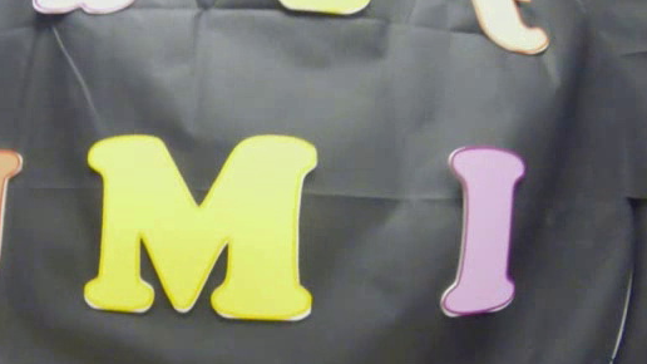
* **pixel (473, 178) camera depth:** 679 mm
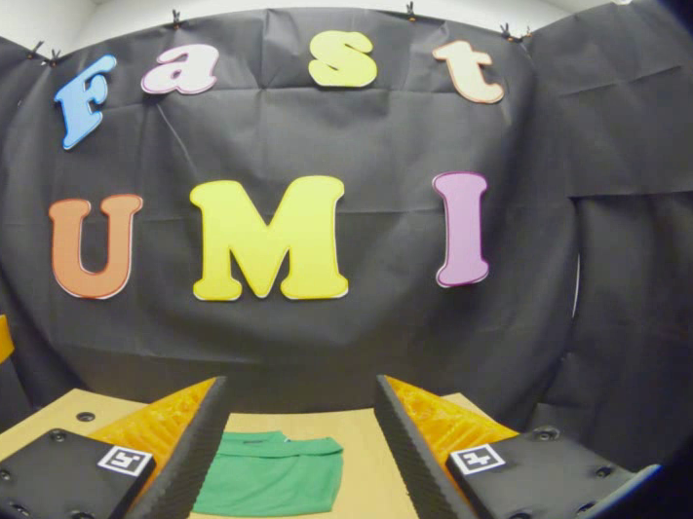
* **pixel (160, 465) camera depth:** 59 mm
